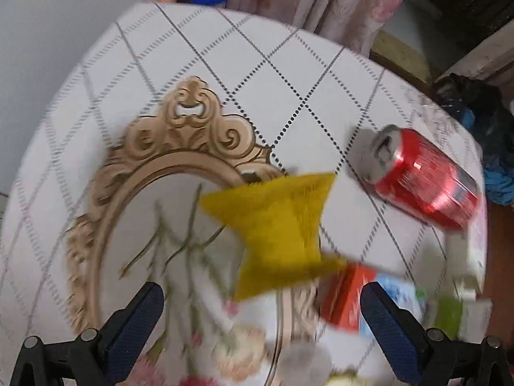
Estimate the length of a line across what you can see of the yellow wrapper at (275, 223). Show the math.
True size ≈ 6.7 cm
Opposite edges: (266, 181), (289, 286)
Size in the image = √((289 − 266)² + (286 − 181)²) = 107 px
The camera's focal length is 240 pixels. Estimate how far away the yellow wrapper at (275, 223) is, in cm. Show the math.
Distance = focal length × true size ÷ size in the image = 240 × 6.7 ÷ 107 = 15.0 cm
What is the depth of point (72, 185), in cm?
12.6
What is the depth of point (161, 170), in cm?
13.9
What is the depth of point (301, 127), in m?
0.160
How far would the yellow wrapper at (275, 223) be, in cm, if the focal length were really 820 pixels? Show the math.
Distance = focal length × true size ÷ size in the image = 820 × 6.7 ÷ 107 = 51.3 cm
